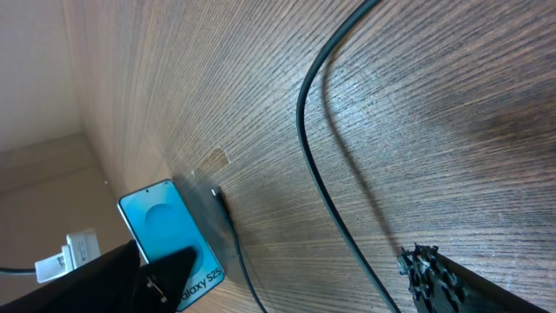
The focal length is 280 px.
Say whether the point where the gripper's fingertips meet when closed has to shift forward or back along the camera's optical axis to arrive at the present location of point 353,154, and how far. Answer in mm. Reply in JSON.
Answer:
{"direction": "forward", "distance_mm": 42}

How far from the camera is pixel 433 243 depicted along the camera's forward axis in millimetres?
123

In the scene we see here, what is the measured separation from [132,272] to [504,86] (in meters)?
0.13

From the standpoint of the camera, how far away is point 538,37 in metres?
0.08

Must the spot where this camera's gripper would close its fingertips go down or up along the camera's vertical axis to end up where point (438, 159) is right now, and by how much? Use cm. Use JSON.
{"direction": "up", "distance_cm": 3.3}

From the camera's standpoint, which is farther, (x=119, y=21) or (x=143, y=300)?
(x=119, y=21)

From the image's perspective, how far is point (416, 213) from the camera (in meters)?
0.12

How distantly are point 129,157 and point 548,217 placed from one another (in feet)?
1.77

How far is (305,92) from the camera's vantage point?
0.14 meters

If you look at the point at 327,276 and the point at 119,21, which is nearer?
the point at 327,276

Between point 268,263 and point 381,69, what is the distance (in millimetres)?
194

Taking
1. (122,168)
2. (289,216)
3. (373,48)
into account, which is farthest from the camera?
(122,168)

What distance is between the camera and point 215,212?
29.3cm

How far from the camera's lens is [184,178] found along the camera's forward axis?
0.33 metres

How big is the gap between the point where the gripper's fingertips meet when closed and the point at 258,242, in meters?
0.16

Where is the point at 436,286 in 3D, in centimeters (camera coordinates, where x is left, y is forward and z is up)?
(-4.6, 8.0, -3.7)

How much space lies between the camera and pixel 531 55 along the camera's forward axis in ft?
0.26

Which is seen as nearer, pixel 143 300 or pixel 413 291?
pixel 413 291

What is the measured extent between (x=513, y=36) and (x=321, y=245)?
143 millimetres

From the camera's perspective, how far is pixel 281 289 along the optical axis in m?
0.25

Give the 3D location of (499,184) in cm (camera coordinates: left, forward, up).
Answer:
(-7.7, 9.6, -1.0)

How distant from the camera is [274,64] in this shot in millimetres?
155

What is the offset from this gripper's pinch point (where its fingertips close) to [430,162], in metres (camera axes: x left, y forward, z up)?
(-0.062, 0.016, 0.032)

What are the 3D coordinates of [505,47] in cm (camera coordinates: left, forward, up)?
(-6.8, 8.2, 3.2)

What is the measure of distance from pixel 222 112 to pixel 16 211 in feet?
2.93

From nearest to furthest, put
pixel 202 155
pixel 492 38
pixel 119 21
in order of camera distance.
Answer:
pixel 492 38, pixel 202 155, pixel 119 21

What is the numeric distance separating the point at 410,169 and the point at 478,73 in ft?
0.14
